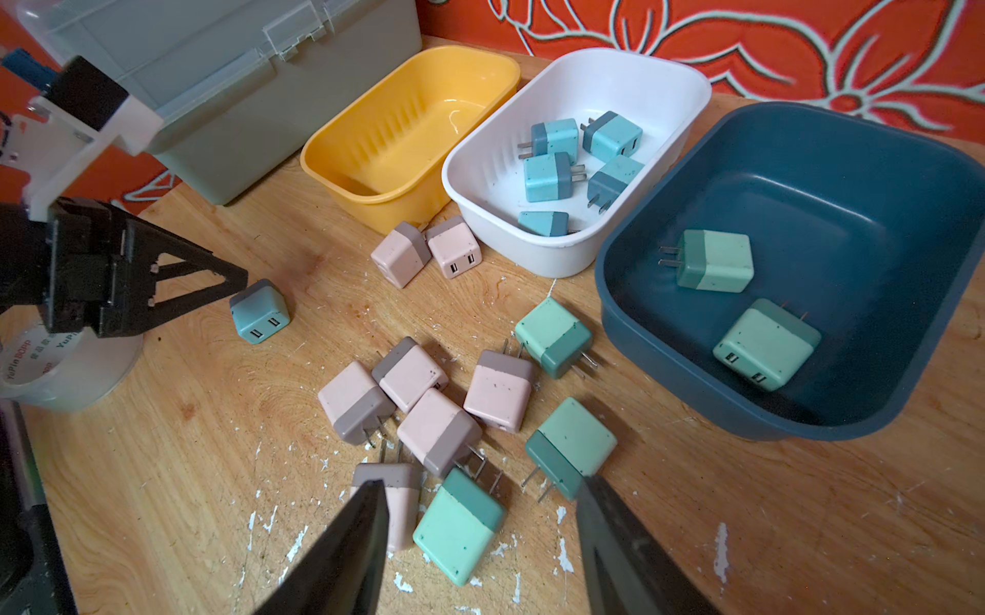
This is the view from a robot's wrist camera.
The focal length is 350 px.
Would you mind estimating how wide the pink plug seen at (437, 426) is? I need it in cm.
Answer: In reality, the pink plug seen at (437, 426) is 5 centimeters wide.
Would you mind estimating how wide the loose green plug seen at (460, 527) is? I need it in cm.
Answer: In reality, the loose green plug seen at (460, 527) is 4 centimeters wide.
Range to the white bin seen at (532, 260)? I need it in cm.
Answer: From where the picture was taken, the white bin seen at (532, 260) is about 29 centimeters away.
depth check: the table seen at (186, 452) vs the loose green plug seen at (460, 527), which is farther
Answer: Comparing how far the table seen at (186, 452) and the loose green plug seen at (460, 527) are from the camera, the farther is the table.
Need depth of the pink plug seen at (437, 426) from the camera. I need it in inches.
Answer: Measured from the camera, the pink plug seen at (437, 426) is 9 inches away.
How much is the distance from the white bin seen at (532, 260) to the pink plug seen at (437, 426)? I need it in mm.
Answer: distance from the white bin seen at (532, 260) to the pink plug seen at (437, 426) is roughly 142 millimeters
